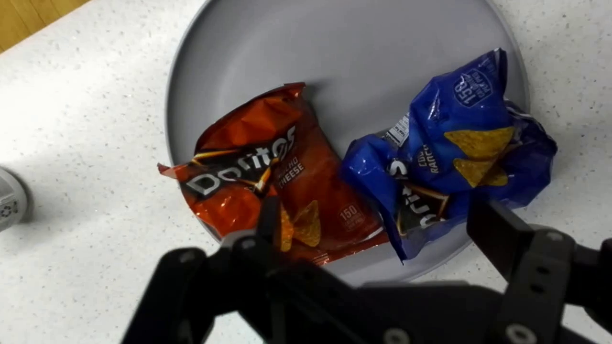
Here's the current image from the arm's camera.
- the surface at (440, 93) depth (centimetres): 21.4
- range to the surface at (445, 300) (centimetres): 8.7
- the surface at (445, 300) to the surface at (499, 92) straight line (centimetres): 14.4
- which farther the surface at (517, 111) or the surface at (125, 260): surface at (125, 260)
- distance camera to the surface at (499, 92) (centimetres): 19.0
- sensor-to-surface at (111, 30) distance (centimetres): 25.9
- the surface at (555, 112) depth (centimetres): 26.2
